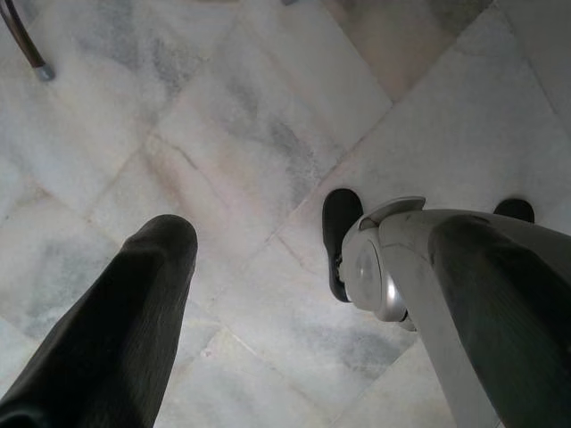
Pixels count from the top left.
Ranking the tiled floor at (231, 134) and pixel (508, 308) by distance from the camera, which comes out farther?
tiled floor at (231, 134)
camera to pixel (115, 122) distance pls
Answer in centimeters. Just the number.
58.1
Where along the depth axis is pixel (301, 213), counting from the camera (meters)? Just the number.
0.589
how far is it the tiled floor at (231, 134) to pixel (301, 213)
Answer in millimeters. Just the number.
170
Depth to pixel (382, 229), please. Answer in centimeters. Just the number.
26.4
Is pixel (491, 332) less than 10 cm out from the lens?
yep
